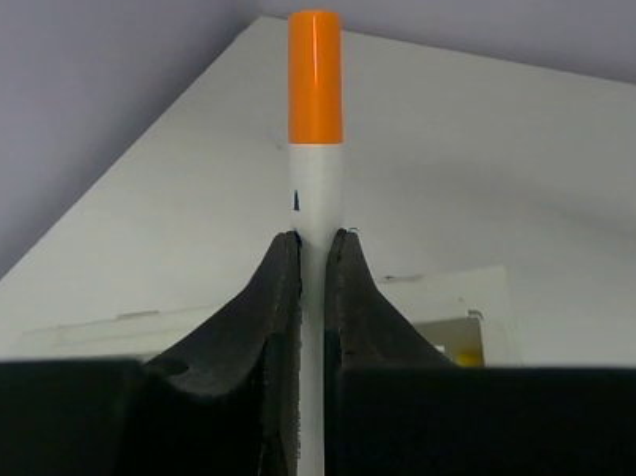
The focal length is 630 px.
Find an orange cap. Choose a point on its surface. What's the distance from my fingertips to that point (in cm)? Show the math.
Where the fingertips would meet: pixel (319, 250), depth ≈ 14.9 cm
Orange cap: pixel (315, 30), depth ≈ 14.4 cm
Ahead = object depth − fingertip depth = 14.4 − 14.9 = -0.5 cm
Right of the fingertips ≈ -0.1 cm
Down from the fingertips ≈ -5.1 cm
Total distance = √(ahead² + right² + down²) = √((-0.5)² + (-0.1)² + (-5.1)²) = 5.1 cm
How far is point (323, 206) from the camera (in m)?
0.14
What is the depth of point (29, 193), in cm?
48.3
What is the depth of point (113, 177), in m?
0.51
